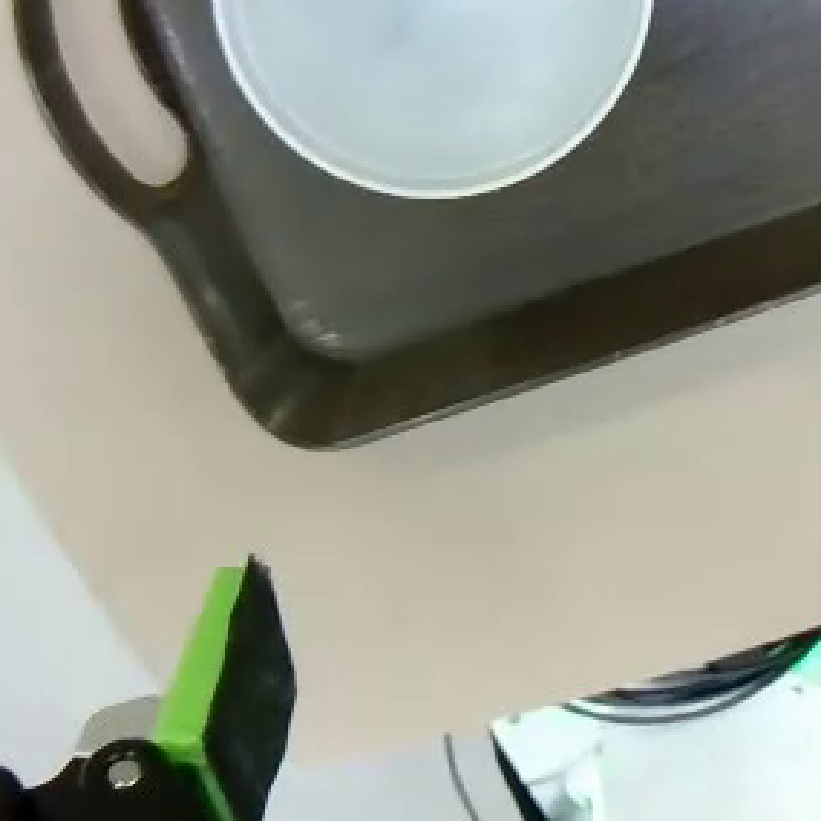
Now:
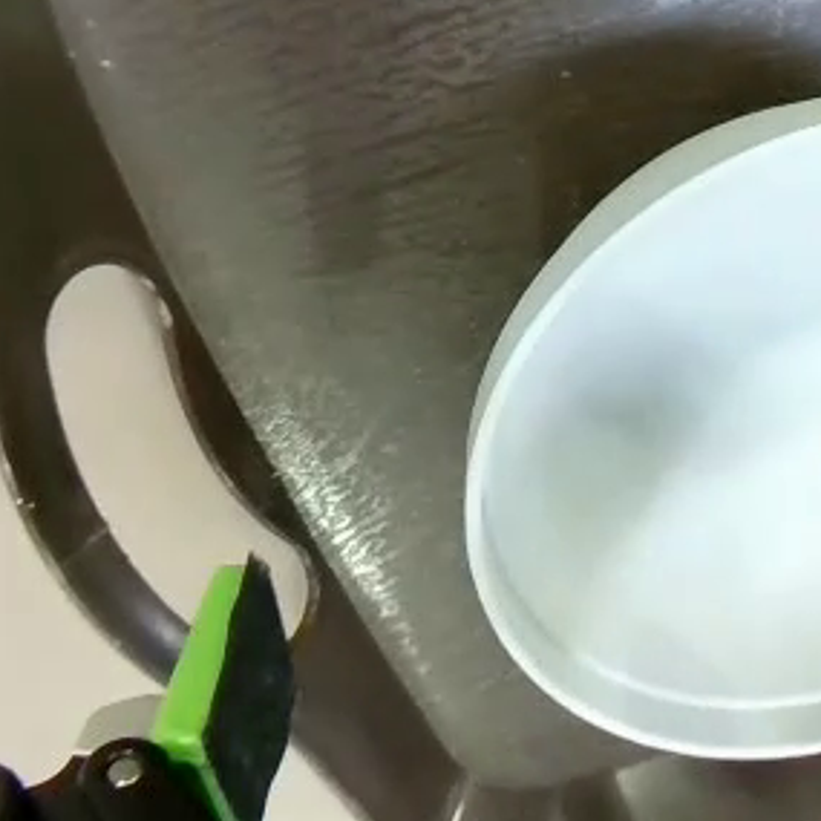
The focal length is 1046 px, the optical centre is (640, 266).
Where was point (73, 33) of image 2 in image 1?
out of view
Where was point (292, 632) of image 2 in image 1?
[173, 180]
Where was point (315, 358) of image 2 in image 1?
out of view
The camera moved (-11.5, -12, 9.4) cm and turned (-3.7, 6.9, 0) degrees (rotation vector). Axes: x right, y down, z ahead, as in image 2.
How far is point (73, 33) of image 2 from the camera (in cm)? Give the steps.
In image 1: out of view, so can't triangulate
Depth ~ 14.8 cm
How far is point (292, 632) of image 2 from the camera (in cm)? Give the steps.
In image 1: (173, 180)
Lens distortion: too large to triangulate
Depth ~ 19.4 cm
